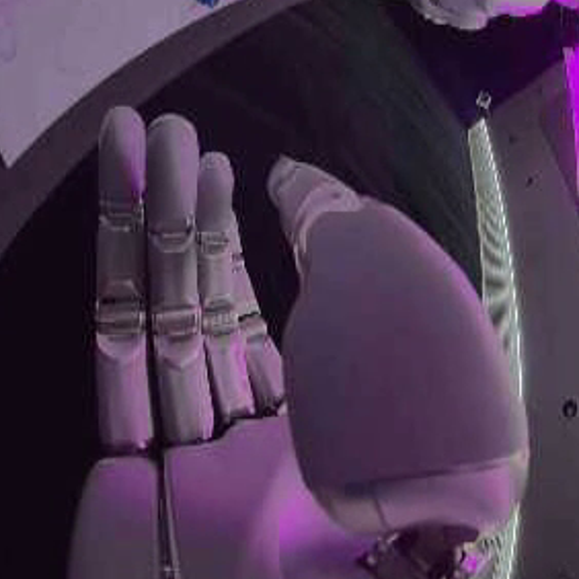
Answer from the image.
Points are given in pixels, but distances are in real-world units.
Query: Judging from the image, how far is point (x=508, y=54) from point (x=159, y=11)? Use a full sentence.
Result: Measured in 3D, the distance from point (x=508, y=54) to point (x=159, y=11) is 136.2 inches.
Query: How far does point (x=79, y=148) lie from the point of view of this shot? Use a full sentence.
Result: The z-distance from the camera to point (x=79, y=148) is 9.5 inches.
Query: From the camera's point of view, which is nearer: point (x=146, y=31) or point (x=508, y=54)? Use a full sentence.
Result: Looking at point (x=146, y=31) and point (x=508, y=54), what sits nearer the lens is point (x=146, y=31).
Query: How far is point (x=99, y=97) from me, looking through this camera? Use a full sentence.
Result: In camera coordinates, point (x=99, y=97) has a depth of 8.7 inches.
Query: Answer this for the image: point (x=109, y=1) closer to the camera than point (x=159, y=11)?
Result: Yes
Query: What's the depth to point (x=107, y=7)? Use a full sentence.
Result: Seen from the camera, point (x=107, y=7) lies at a depth of 5.5 inches.
